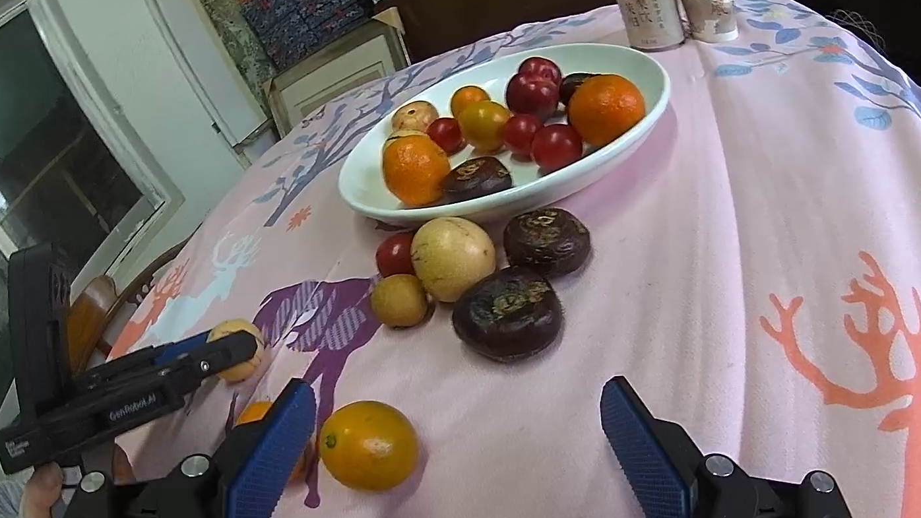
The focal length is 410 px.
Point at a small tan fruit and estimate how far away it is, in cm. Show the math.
Pixel: (400, 301)
Endpoints: (392, 276), (405, 326)
Apparent size = √((405 - 392)² + (326 - 276)²) = 52 px
Real size ≈ 2.6 cm
Depth = focal length · real size / apparent size = 410 · 2.6 / 52 = 20.5 cm
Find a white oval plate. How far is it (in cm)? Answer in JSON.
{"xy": [528, 191], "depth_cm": 18.9}
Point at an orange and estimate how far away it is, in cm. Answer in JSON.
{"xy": [605, 107], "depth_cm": 19.8}
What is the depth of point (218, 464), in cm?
7.1
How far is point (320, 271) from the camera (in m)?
0.289
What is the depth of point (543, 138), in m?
0.227
